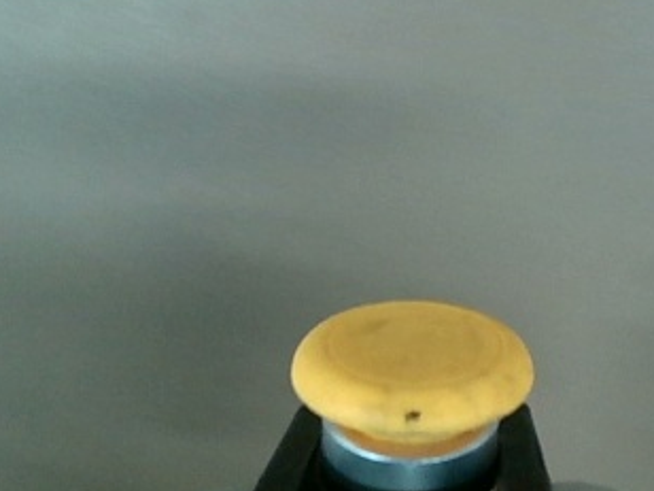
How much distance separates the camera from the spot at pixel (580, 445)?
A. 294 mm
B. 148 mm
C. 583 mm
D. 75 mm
A. 294 mm
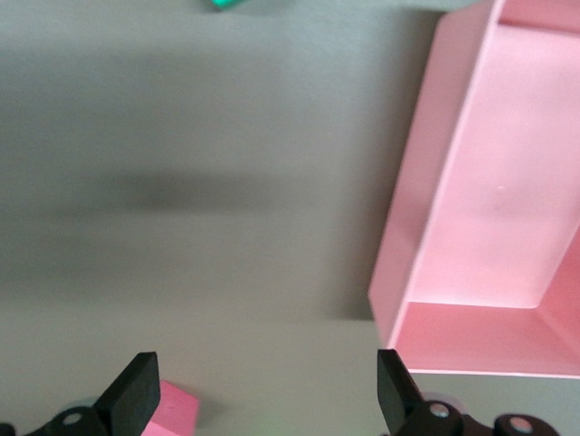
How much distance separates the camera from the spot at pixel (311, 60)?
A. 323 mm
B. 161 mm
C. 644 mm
A. 323 mm
